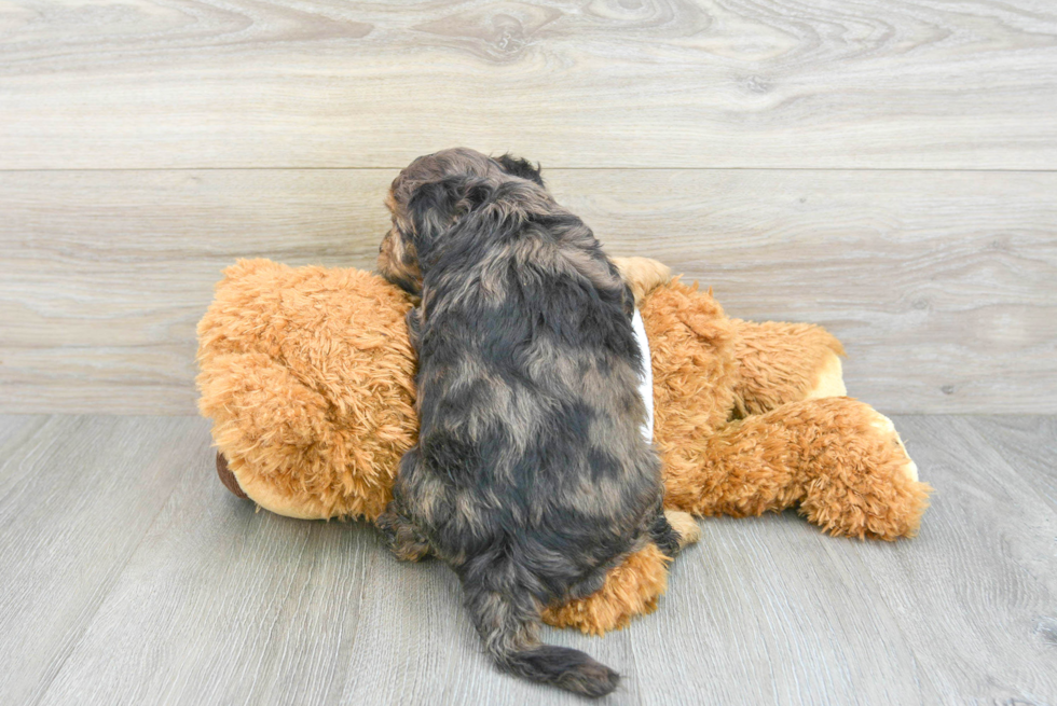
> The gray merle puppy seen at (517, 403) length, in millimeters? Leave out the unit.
322
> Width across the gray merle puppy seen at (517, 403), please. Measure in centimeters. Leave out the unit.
13
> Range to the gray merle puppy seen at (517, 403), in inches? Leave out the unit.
24
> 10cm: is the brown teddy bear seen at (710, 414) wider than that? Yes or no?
yes
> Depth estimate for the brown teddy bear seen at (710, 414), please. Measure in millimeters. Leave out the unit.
737
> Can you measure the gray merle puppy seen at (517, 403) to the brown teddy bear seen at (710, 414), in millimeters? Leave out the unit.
188
